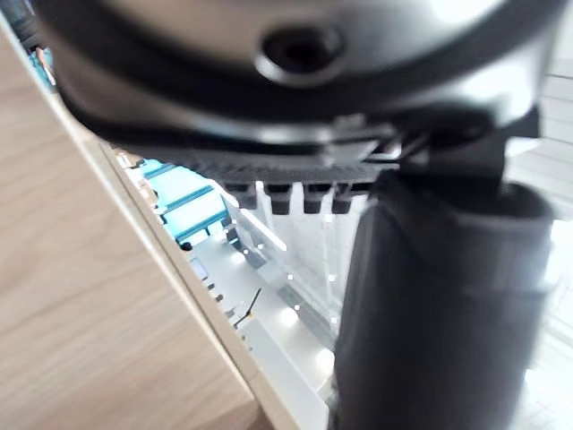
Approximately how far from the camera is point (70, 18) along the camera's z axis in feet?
0.108

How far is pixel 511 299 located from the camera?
52 millimetres

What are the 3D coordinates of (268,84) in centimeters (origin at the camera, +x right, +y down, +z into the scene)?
(-0.5, -2.5, 4.6)

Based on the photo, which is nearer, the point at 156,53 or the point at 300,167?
the point at 156,53

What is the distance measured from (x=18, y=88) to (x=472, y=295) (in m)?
0.127

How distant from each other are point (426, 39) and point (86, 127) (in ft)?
0.201

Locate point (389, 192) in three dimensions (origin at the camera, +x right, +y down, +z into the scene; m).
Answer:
(0.020, -0.009, 0.058)

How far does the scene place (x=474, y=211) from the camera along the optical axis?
0.155 ft

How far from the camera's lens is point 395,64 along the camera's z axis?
4.4 centimetres

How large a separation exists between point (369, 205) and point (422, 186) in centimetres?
1.7

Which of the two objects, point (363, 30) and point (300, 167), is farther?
point (300, 167)

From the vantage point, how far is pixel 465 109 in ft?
0.156

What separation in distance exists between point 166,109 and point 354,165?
43 millimetres

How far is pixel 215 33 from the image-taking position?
0.129ft

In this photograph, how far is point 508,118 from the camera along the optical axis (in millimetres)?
51

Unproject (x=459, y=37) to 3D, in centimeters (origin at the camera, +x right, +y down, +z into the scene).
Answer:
(2.5, -3.1, 4.2)

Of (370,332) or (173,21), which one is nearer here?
(173,21)

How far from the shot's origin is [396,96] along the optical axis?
0.046 meters

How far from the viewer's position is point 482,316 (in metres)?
0.053

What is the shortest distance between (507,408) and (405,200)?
0.053 m

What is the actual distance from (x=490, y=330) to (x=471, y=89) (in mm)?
46
